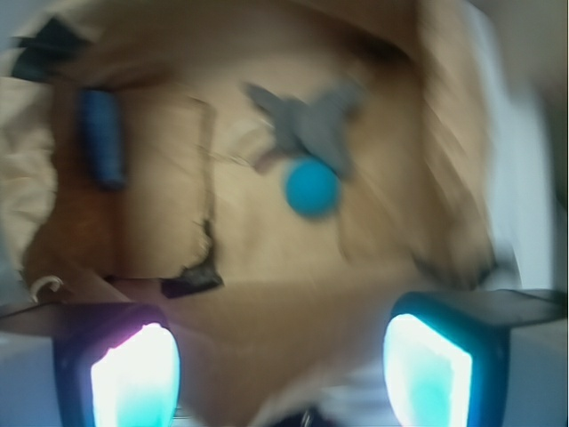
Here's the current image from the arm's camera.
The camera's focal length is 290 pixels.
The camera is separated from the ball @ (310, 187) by 23 centimeters.
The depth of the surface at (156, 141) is 24 centimeters.
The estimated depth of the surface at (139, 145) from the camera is 24 centimeters.
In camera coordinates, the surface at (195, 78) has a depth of 23 centimeters.
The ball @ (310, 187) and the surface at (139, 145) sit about 15 centimeters from each other.
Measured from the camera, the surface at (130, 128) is 24 centimeters away.
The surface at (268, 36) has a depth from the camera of 21 centimeters.
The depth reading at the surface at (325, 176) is 23 centimeters.
